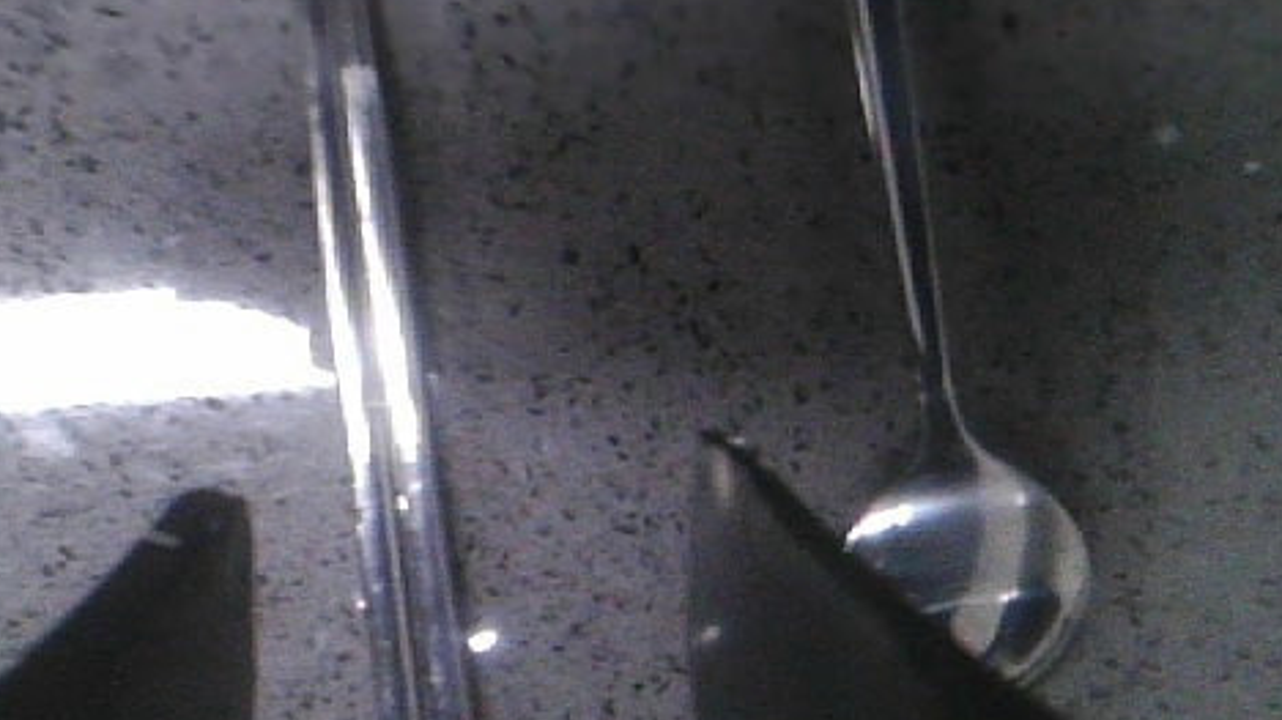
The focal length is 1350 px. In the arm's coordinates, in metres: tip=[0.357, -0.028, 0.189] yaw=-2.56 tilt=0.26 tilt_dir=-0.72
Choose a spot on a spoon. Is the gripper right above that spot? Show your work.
Spoon: at (987, 554)
Where the gripper would land: (518, 376)
Gap right in the picture ≈ 0.067 m
Gap up in the picture ≈ -0.027 m
Picture right, in the arm's axes = (cos(yaw), sin(yaw)) = (cos(-2.56), sin(-2.56)) = (-0.836, -0.549)
Picture up, in the arm's axes = (-sin(yaw), cos(yaw)) = (0.549, -0.836)
Move = gap right × picture right + gap up × picture up = 0.067 × (-0.836, -0.549) + (-0.027) × (0.549, -0.836) = (-0.071, -0.014) m
New position = tip + move = (0.357, -0.028) + (-0.071, -0.014) = (0.286, -0.042) m
Length of the move = √((-0.071)² + (-0.014)²) = 0.072 m
Lined up (within 0.02 m)? 0.072 ≥ 0.02, so no
